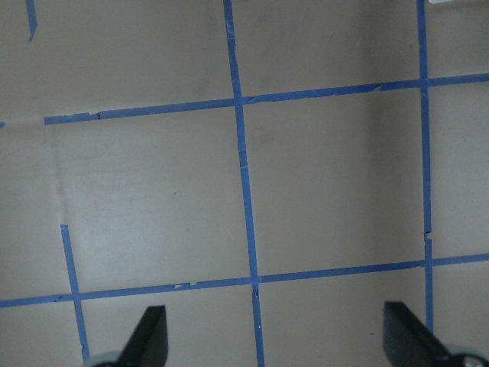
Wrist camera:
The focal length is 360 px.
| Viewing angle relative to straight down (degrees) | 9 |
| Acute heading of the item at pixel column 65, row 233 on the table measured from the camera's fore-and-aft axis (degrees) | 1 |
